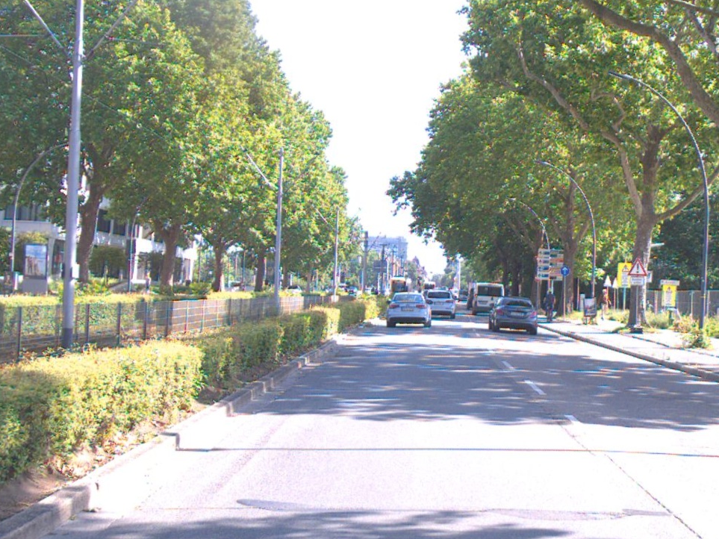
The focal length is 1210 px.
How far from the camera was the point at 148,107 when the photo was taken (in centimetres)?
7197

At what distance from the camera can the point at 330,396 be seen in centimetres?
1790

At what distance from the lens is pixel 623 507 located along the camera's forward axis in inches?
351

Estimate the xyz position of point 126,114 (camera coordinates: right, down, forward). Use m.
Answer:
(-13.06, -8.30, 69.14)

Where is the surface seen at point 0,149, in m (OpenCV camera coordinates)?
(-21.40, -6.81, 73.82)

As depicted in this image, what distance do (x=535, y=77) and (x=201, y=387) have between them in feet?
110

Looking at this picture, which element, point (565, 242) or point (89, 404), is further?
point (565, 242)

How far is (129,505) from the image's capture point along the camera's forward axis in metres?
8.98

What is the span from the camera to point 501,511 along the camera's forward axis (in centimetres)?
870

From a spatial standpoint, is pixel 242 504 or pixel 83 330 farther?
pixel 83 330

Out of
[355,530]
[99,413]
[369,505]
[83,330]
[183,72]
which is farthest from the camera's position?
[183,72]

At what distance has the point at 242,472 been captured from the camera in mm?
10563

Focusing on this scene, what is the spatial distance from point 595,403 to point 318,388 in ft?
14.8

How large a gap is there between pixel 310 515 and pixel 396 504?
0.78 meters

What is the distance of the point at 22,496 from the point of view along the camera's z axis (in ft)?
27.2

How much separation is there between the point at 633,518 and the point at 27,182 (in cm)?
7081

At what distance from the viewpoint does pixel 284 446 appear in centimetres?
1226

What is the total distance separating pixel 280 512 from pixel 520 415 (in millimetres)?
7424

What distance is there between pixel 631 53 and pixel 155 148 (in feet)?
121

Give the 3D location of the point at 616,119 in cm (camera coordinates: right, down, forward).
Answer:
(973, -543, 4525)

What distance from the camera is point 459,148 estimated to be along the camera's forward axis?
7173cm

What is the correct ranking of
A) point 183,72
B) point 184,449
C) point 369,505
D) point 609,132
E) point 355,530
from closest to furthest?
point 355,530
point 369,505
point 184,449
point 609,132
point 183,72

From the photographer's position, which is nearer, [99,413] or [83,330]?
[99,413]
